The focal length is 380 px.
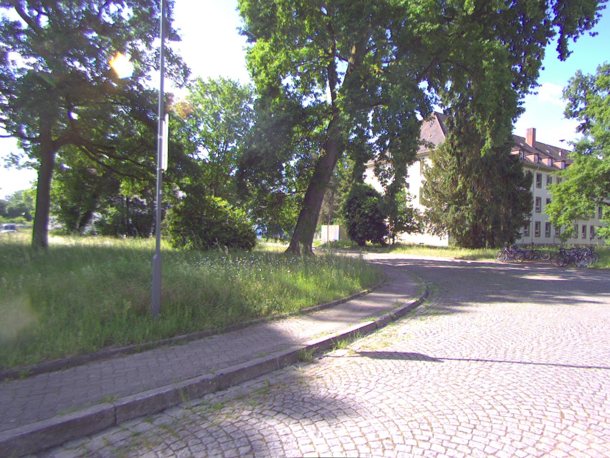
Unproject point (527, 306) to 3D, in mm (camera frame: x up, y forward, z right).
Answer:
(-1627, 7880, 4841)

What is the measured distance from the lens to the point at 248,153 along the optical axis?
54.6 ft

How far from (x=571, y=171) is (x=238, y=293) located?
150 feet

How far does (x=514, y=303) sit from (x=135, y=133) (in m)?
18.9

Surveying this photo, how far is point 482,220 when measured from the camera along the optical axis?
29.9 metres

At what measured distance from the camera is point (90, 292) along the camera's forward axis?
236 inches

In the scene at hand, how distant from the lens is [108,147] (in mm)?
22220

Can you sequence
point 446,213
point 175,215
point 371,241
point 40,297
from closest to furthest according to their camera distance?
point 40,297 → point 175,215 → point 446,213 → point 371,241

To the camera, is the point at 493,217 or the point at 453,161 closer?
the point at 493,217

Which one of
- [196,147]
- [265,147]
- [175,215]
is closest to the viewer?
[265,147]

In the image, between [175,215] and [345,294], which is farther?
[175,215]

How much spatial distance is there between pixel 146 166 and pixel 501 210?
1063 inches

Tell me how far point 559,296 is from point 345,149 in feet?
27.8

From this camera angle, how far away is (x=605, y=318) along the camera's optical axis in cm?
673

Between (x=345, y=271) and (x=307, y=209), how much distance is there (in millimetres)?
9464

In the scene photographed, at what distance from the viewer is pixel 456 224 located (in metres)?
31.3

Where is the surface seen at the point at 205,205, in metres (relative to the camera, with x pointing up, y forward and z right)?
(1.39, 23.92, -6.20)

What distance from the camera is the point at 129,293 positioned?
592 cm

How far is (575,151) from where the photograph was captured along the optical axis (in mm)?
36545

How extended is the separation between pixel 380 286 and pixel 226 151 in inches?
1193

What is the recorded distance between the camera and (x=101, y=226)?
38853 millimetres

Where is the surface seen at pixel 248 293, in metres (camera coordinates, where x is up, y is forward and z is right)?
(-1.13, 6.93, -1.04)

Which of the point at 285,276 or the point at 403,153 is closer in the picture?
the point at 285,276
